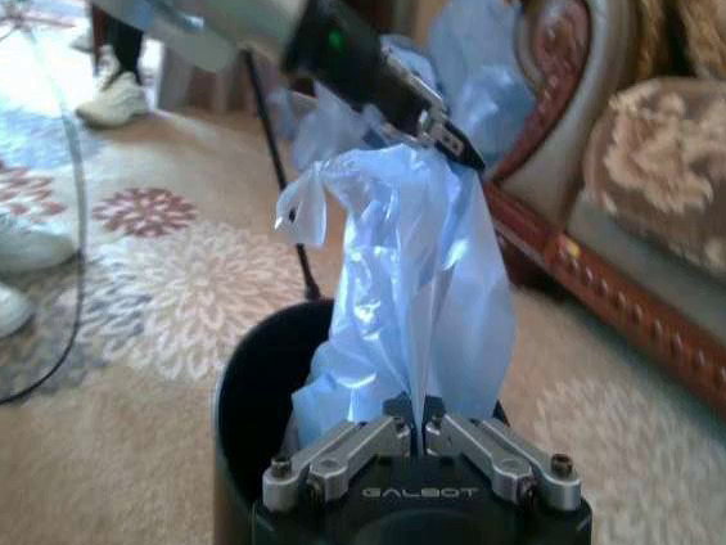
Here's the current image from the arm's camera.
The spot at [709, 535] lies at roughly 60.9 cm from the camera.
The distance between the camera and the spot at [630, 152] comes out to 73.9 cm.
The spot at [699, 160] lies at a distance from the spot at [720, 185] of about 4.5 cm.
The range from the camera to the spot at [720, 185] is 62.8 cm.
